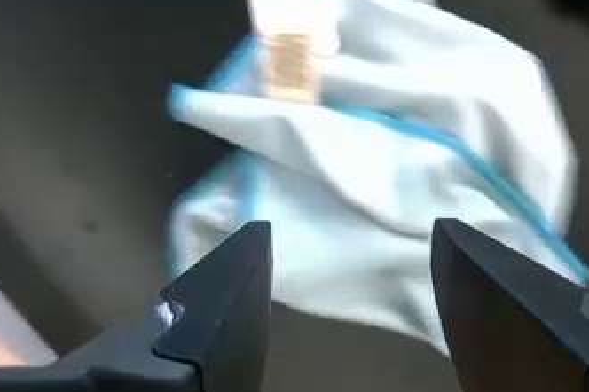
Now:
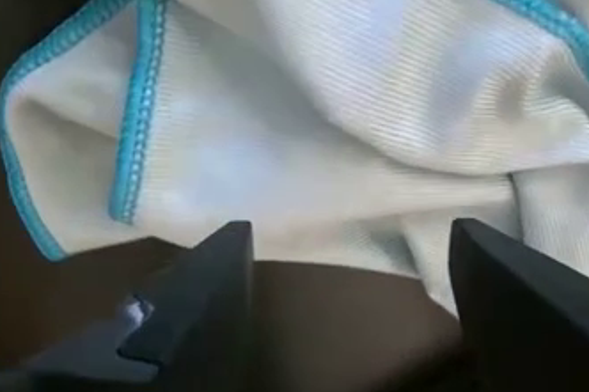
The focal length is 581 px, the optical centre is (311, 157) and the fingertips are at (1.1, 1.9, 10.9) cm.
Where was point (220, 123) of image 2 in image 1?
[289, 216]
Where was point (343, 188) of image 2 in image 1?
[359, 245]
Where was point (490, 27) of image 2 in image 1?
[418, 151]
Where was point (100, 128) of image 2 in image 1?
[224, 230]
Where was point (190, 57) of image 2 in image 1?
[271, 184]
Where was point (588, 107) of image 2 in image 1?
[483, 189]
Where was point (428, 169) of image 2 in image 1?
[403, 232]
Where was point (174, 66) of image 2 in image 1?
[264, 190]
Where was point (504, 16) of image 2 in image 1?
[424, 145]
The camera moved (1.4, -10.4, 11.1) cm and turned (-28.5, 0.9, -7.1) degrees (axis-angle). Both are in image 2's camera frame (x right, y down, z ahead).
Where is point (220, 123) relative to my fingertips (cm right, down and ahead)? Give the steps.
In image 1: (289, 216)
Lens distortion: small
With the camera's turn undone = (289, 216) rotated by (28.5, -0.9, 7.1) degrees = (289, -90)
Parallax in y = -90 - 123 = -213 px
Pixels from centre = -90 - 157 = -247 px
Depth = (focal length * move down - pixels from centre * move ahead) / parallax = (581 * (-10.4) - (-247) * 11.1) / (-213) = (-6042.4 - (-2741.7)) / (-213) = -3300.7 / (-213) = 15.5 cm
Right of the camera = (x - centre x) * depth / focal length = (220 - 311) * 15.5 / 581 = -2.4 cm
Down from the camera = (y - centre y) * depth / focal length = (123 - 157) * 15.5 / 581 = -0.9 cm
Offset = (right, down, depth) - fingertips = (-2.4, -0.9, 15.5) - (1.1, 1.9, 10.9) = (-3.5, -2.8, 4.6) cm
If I closed now, would that point be between the fingertips? no
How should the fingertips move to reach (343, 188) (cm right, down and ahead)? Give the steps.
In image 1: (359, 245)
Lens distortion: small
With the camera's turn undone = (359, 245) rotated by (28.5, -0.9, 7.1) degrees = (359, -47)
Parallax in y = -47 - 188 = -235 px
Pixels from centre = -47 - 157 = -204 px
Depth = (focal length * move down - pixels from centre * move ahead) / parallax = (581 * (-10.4) - (-204) * 11.1) / (-235) = (-6042.4 - (-2264.4)) / (-235) = -3778 / (-235) = 16.1 cm
Right of the camera = (x - centre x) * depth / focal length = (343 - 311) * 16.1 / 581 = 0.9 cm
Down from the camera = (y - centre y) * depth / focal length = (188 - 157) * 16.1 / 581 = 0.9 cm
Offset = (right, down, depth) - fingertips = (0.9, 0.9, 16.1) - (1.1, 1.9, 10.9) = (-0.2, -1.0, 5.2) cm
If I closed now, would that point be between the fingertips? no
